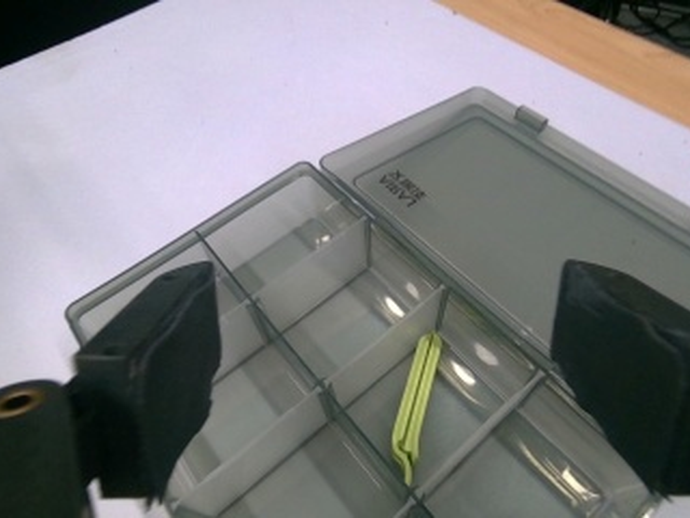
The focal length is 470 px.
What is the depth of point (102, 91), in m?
0.349
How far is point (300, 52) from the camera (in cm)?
35.8
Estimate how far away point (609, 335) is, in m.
0.078
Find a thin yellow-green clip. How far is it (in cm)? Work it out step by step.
Position in the image: (417, 406)
Edge pixels: (400, 467), (429, 332)
Apparent size = sqrt((429 - 400)^2 + (467 - 332)^2) = 138 px
True size ≈ 5.7 cm
Distance = focal length * true size / apparent size = 470 * 5.7 / 138 = 19.4 cm
